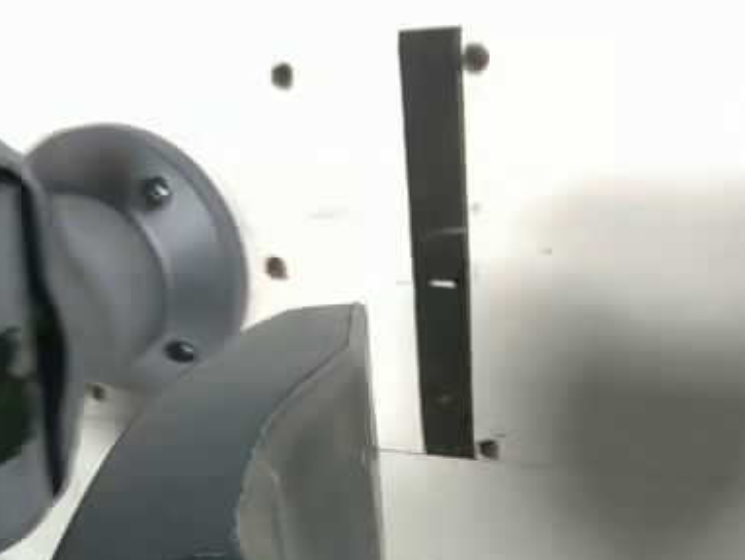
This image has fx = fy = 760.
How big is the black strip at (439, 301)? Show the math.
Physical size ≈ 14.8 cm
Endpoints: (430, 30), (445, 455)
Size in pixels = sqrt((445 - 430)^2 + (455 - 30)^2) = 425 px
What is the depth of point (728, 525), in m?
0.267
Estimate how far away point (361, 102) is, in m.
0.246
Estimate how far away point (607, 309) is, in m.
0.249
